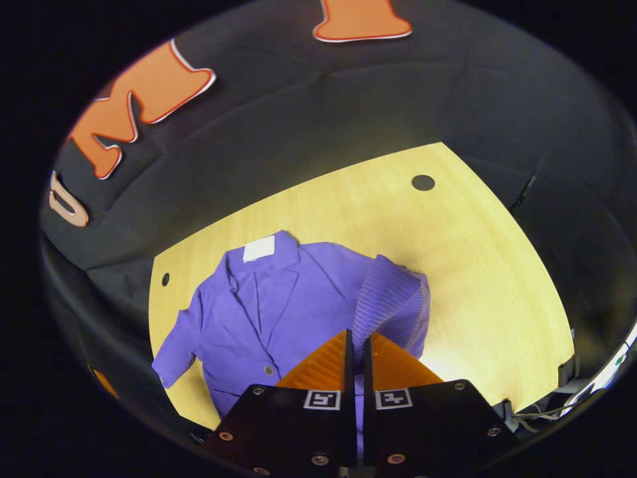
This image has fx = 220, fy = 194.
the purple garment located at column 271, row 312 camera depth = 380 millimetres
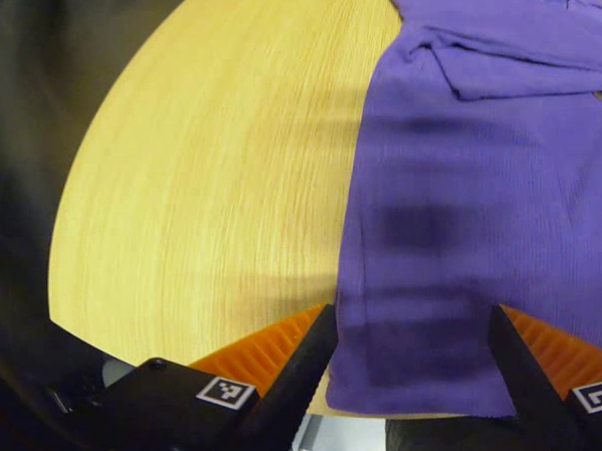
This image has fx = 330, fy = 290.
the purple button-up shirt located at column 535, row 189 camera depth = 186 millimetres
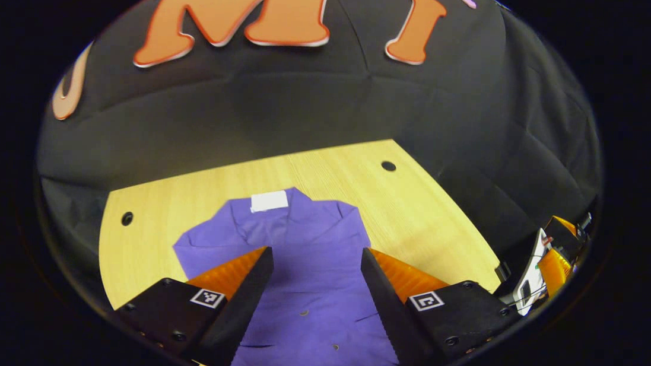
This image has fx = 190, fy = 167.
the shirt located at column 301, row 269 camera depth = 357 millimetres
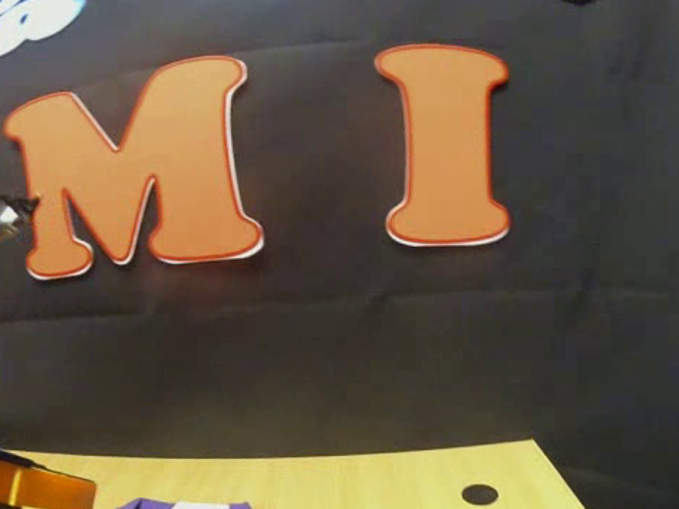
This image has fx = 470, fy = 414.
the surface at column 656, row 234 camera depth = 554 millimetres
